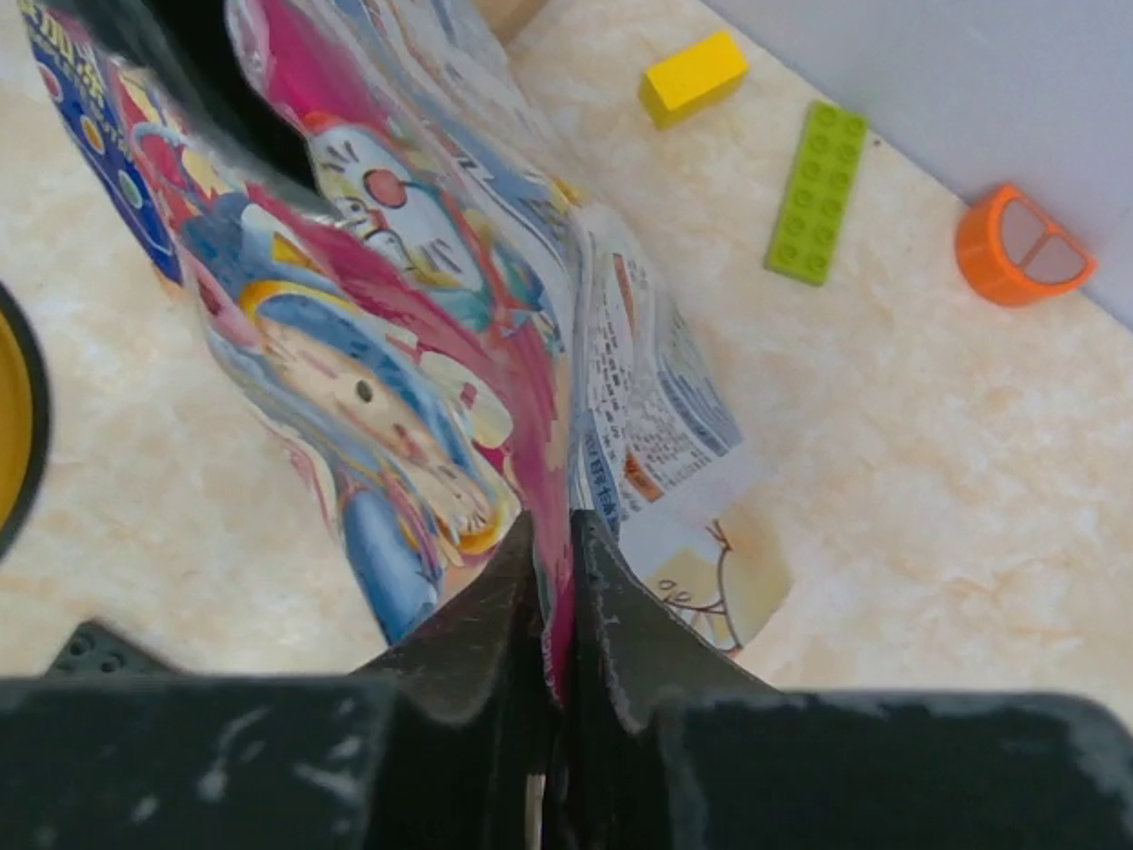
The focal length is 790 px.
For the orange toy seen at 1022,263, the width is 6 cm.
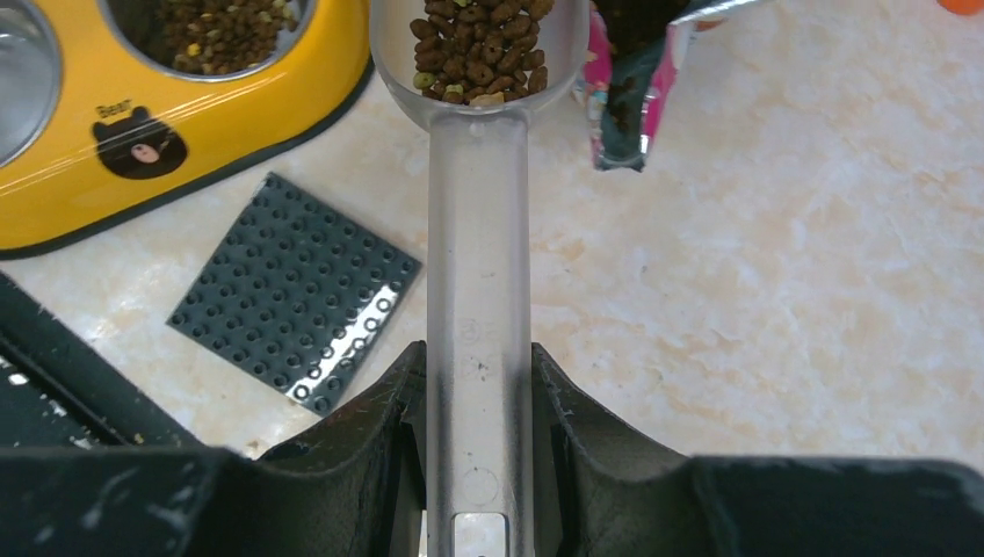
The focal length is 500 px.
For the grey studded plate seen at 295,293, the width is 12 cm.
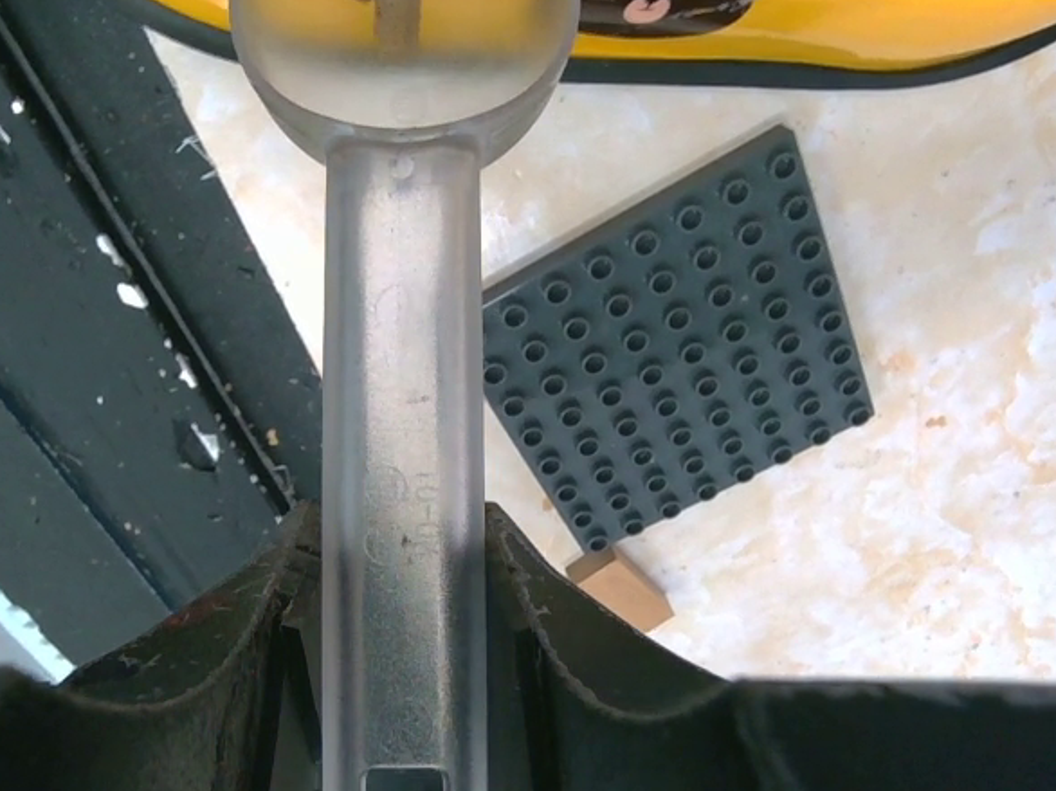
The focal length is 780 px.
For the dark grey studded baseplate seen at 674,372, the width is 12 cm.
